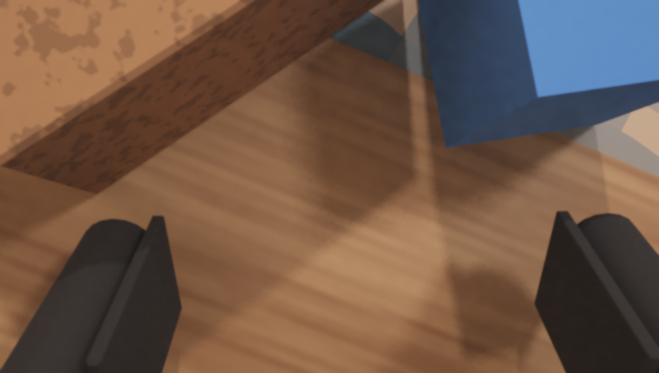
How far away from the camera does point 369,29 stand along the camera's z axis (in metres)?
0.124

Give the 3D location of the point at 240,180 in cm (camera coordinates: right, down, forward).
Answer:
(-1.9, -0.1, 11.7)

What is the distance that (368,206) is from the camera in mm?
120

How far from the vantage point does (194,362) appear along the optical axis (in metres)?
0.113

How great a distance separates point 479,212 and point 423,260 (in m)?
0.016

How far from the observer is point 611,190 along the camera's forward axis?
126mm

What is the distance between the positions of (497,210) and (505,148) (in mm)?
14

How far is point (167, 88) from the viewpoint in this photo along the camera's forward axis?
8.7cm

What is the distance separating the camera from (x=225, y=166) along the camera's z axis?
117 mm

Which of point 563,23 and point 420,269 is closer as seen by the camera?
point 563,23

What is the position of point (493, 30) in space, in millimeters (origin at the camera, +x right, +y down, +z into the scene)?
(27, -25, 91)

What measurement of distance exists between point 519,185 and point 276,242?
0.055m

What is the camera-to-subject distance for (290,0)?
0.285ft

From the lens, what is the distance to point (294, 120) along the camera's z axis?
4.72 inches

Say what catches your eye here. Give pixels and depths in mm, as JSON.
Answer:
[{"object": "block", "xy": [538, 64], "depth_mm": 81}]

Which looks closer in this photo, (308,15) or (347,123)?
(308,15)

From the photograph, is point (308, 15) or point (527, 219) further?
point (527, 219)
